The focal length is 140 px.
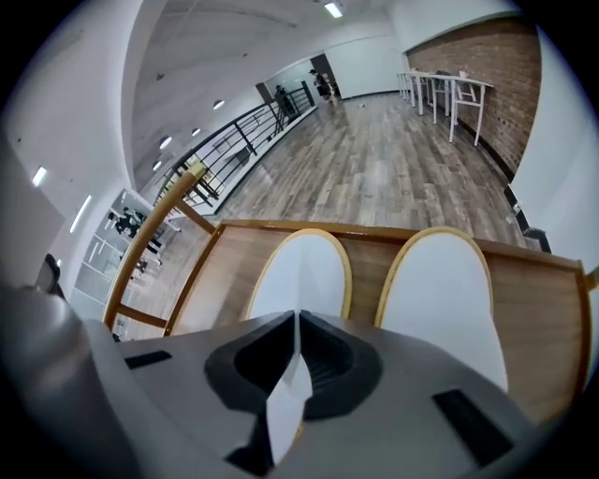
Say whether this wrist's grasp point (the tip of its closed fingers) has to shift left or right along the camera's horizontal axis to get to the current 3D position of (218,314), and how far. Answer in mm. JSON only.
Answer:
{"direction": "left", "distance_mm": 110}

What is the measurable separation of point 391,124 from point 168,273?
445.6 cm

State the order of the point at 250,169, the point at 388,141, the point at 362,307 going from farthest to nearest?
the point at 250,169 > the point at 388,141 > the point at 362,307

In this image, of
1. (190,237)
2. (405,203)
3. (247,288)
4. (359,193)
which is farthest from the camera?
(190,237)

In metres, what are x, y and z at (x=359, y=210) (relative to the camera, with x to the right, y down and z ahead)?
(0.459, -0.248, 1.001)

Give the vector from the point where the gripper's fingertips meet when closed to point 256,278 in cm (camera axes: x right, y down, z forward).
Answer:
(-5.0, -0.6, 7.9)

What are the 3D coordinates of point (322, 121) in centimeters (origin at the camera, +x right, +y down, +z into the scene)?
(58.8, -305.3, 284.2)

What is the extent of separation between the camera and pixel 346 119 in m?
2.31

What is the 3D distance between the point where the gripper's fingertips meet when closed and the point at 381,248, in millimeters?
108

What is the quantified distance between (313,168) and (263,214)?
83.3 cm

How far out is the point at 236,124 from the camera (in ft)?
7.07

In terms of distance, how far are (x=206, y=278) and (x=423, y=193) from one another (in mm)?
1328

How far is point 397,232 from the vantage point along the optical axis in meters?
0.13

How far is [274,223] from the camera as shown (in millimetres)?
215

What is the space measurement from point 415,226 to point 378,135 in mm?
1602

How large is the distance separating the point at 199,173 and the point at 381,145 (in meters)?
1.92

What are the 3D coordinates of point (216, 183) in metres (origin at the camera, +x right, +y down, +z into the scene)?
(-1.758, -1.293, 2.660)

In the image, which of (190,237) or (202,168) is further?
(190,237)

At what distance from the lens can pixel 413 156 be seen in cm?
104.6

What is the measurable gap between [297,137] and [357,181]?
2.47 meters

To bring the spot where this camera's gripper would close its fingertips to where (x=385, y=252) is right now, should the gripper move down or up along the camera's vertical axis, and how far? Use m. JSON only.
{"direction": "up", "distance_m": 0.045}

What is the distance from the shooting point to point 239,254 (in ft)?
0.75

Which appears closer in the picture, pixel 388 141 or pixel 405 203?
pixel 405 203

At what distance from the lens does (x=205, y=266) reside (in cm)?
25.5

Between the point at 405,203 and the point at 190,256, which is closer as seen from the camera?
the point at 405,203

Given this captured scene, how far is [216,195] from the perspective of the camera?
2.36 metres

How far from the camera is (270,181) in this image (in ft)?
6.32
